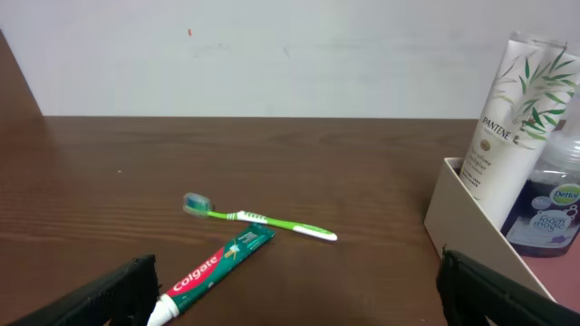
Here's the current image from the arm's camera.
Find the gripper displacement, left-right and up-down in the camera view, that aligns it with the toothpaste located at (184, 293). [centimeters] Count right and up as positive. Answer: (-9.3, -14.0)
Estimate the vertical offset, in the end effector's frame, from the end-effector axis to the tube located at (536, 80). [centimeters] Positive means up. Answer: +3.4
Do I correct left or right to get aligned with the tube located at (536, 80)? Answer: right
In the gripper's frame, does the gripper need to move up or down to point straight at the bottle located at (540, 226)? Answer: down
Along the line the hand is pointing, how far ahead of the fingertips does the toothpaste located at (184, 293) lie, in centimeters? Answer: 10.6
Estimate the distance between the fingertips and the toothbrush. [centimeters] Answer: 28.6
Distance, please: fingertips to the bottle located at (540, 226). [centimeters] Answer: 30.7
